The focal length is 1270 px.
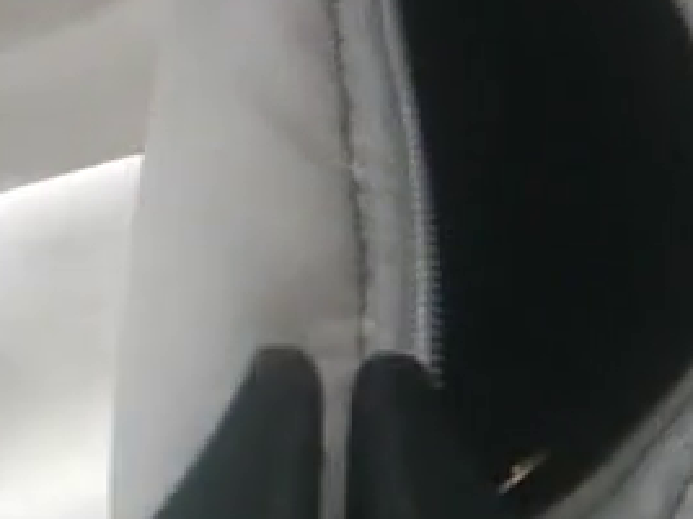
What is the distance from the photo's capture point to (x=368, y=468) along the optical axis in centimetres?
9.8

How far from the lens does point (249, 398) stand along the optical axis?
0.106 meters

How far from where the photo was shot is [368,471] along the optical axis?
0.098 metres

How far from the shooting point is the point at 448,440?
0.333 feet
